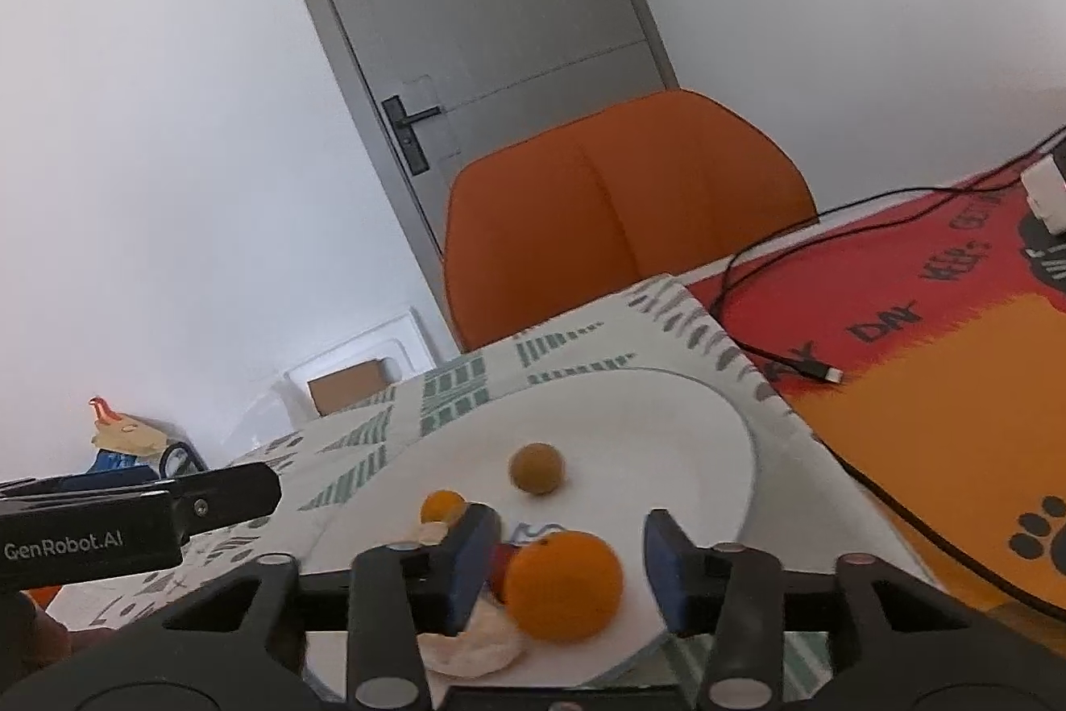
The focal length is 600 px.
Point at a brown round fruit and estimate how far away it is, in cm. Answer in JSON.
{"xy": [537, 467], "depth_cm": 28.8}
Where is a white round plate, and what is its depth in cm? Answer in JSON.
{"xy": [644, 442], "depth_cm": 27.5}
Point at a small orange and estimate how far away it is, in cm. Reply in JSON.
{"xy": [563, 588], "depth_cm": 19.5}
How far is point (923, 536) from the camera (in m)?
0.187
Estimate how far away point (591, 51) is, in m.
1.510
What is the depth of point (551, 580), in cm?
19.7
